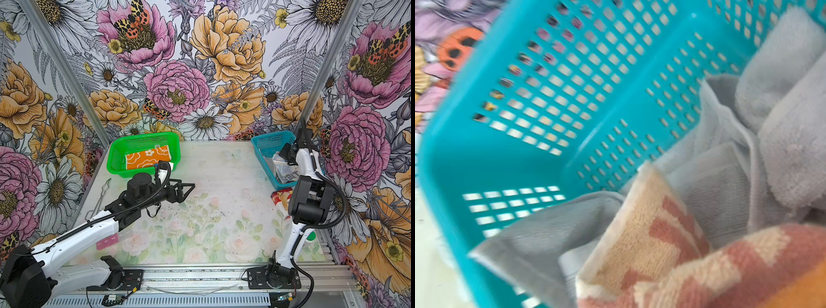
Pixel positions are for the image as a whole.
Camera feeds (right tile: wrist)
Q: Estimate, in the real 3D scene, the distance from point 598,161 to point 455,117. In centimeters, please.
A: About 11.0 centimeters.
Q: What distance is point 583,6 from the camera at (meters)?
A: About 0.235 meters.
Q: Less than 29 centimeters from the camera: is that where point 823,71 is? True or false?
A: True.
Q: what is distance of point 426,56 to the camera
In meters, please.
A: About 0.312 meters.
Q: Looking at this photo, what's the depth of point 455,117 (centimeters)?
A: About 22.7 centimeters.
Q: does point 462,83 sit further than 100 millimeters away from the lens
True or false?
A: True.
